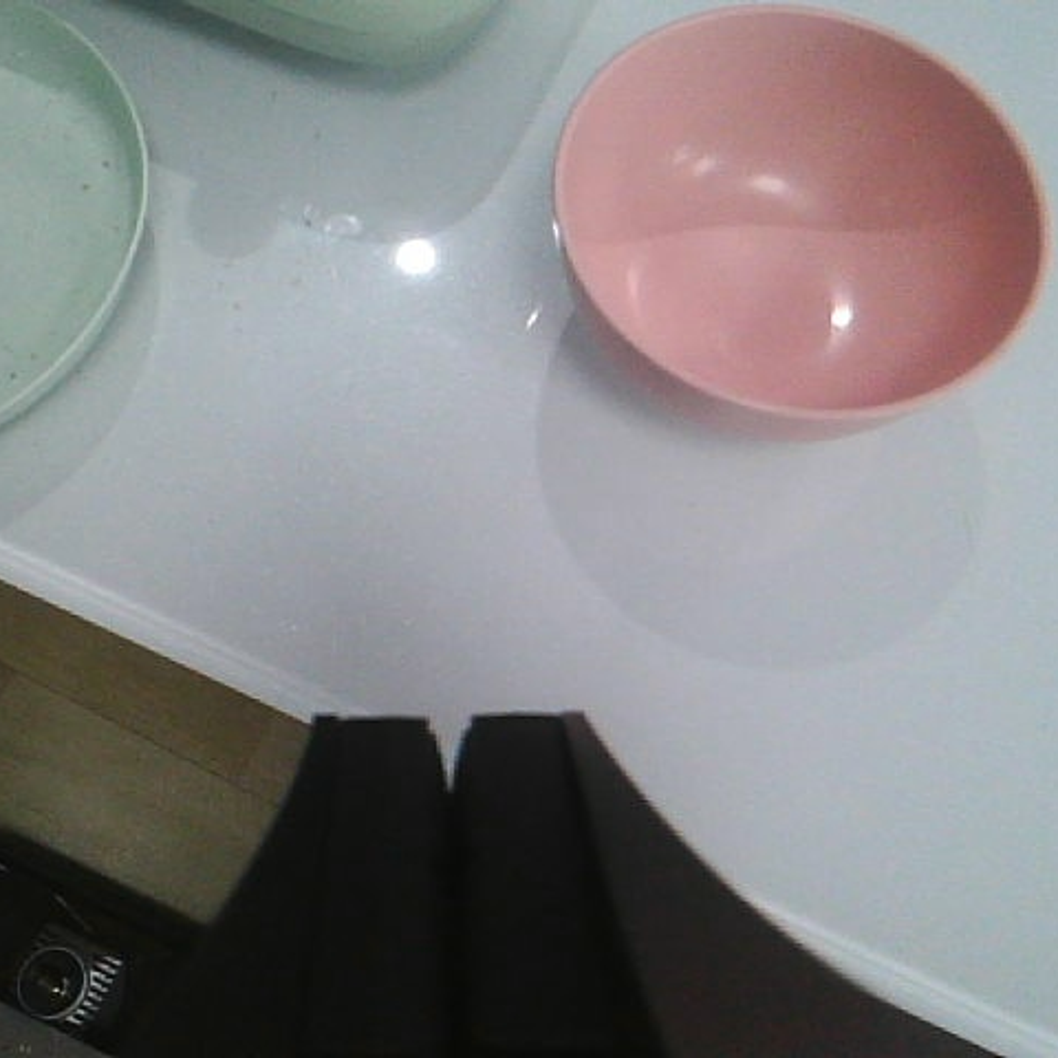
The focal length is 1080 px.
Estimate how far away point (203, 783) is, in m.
1.046
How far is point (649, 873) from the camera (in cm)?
8.1
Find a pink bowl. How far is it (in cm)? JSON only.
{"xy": [801, 210], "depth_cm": 35.2}
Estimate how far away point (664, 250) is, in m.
0.348
